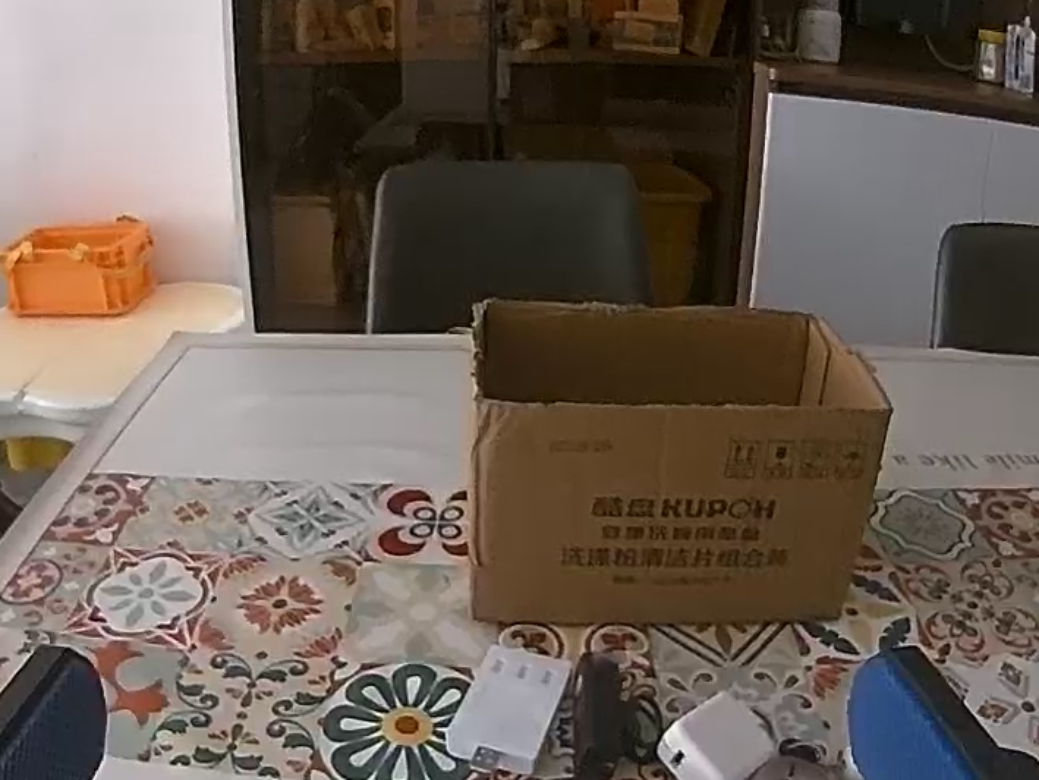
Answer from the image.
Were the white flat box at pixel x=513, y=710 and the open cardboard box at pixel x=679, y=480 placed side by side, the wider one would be the open cardboard box.
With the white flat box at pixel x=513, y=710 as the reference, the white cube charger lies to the right in the picture.
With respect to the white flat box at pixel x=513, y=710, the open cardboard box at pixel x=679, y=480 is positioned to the right in the frame.
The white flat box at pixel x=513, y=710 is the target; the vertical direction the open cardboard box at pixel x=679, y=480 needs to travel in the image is down.
